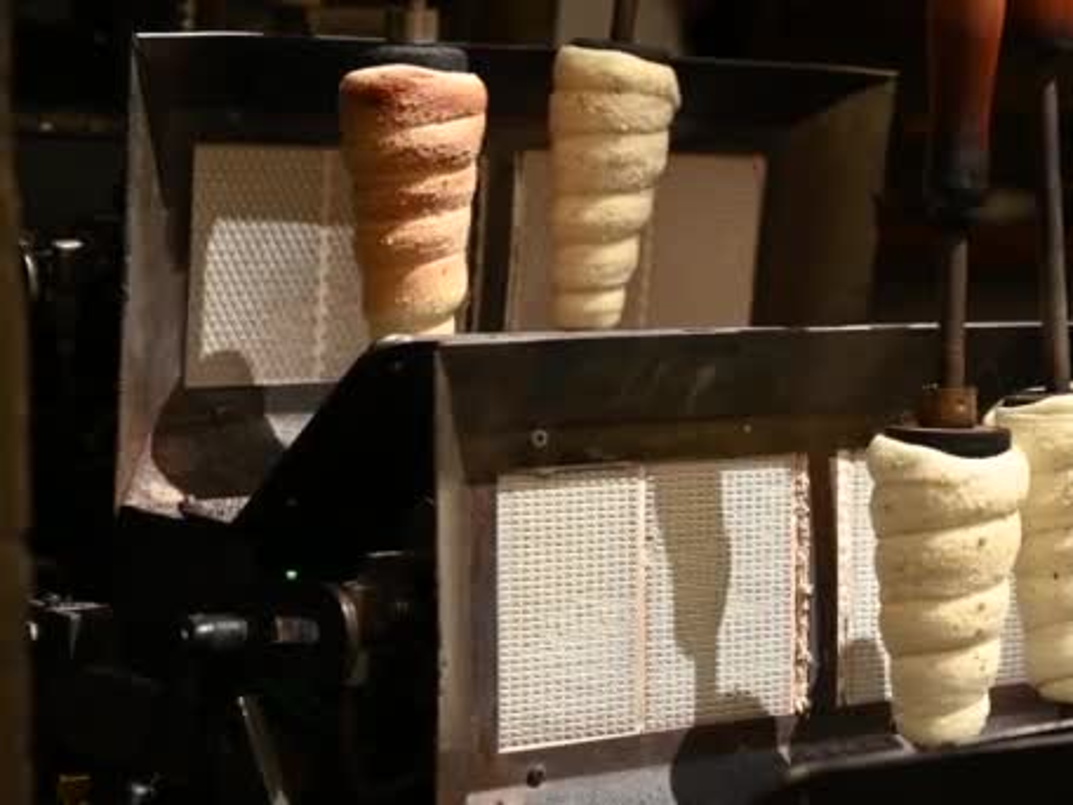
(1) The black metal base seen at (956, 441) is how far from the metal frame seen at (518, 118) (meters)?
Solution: 0.46 meters
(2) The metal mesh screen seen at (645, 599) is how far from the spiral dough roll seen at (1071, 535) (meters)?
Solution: 0.20 meters
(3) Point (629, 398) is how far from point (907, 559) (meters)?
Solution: 0.16 meters
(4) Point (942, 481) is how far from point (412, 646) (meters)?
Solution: 0.25 meters
